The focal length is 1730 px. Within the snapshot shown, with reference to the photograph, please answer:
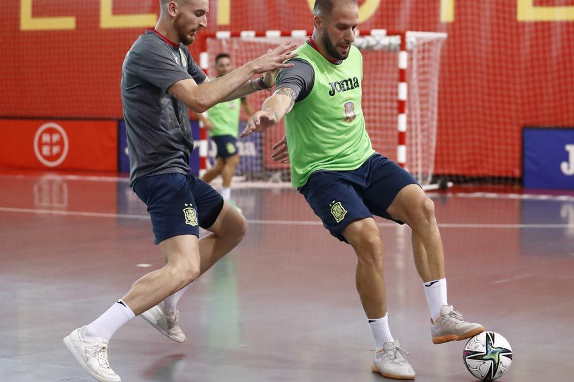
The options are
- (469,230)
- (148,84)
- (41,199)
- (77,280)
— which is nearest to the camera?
(148,84)

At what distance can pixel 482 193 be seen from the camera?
2754 centimetres

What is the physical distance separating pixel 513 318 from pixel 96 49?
1007 inches

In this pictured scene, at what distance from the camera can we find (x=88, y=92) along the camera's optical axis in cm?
3640

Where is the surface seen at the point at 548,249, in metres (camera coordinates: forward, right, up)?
(16.96, 2.56, -0.58)

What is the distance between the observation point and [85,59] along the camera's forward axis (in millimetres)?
36403

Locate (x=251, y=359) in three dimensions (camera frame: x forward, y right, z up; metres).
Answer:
(9.61, -0.20, -0.93)

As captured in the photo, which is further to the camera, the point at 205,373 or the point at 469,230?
the point at 469,230

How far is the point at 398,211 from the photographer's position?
957 cm

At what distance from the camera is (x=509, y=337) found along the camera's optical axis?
10504 millimetres

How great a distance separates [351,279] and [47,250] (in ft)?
13.0

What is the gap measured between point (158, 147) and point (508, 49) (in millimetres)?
21237

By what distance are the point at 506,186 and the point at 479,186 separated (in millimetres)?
453

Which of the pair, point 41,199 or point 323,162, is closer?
point 323,162

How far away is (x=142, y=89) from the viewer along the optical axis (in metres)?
9.09

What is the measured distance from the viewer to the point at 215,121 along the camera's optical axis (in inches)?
937

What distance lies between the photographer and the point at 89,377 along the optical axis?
8.93 meters

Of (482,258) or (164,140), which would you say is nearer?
(164,140)

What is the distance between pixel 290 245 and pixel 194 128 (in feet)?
51.9

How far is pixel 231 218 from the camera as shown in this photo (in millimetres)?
10090

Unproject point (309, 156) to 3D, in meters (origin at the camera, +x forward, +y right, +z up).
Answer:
(9.65, 0.12, 0.20)

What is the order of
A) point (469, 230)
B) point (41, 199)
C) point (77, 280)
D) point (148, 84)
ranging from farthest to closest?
point (41, 199) → point (469, 230) → point (77, 280) → point (148, 84)

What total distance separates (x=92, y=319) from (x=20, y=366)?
87.0 inches
